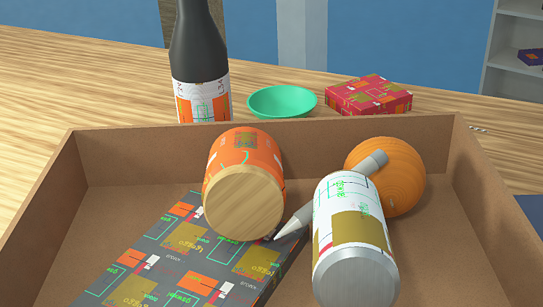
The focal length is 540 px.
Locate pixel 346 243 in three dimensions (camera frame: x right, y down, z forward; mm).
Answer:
(45, 54, 327)

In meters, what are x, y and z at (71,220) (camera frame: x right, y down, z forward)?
(-0.200, 0.067, 0.541)

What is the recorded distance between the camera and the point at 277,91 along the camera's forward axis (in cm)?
73.8

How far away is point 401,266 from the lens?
1.548ft

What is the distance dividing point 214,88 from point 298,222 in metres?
0.177

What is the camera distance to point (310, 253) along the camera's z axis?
0.490m

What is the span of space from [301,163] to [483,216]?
18.8 cm

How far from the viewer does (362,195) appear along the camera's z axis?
1.297 feet

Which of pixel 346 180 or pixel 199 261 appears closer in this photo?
pixel 346 180

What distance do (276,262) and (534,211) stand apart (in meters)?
0.258

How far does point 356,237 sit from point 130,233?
0.888ft

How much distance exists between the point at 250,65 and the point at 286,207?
372mm

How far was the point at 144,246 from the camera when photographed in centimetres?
48.1

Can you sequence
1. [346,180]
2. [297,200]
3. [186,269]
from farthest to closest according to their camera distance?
[297,200], [186,269], [346,180]

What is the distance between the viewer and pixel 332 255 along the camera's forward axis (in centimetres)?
32.3

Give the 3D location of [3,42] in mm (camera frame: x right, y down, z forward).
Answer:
(-498, -205, 1003)

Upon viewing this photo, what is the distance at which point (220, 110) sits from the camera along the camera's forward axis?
22.34 inches

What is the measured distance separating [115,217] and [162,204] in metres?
0.049

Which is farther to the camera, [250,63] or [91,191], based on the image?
[250,63]

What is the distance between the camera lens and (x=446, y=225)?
51.5 centimetres

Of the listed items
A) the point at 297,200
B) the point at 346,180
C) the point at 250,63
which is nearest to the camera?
the point at 346,180

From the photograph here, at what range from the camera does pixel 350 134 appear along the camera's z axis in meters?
0.560

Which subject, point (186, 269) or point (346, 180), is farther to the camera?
point (186, 269)
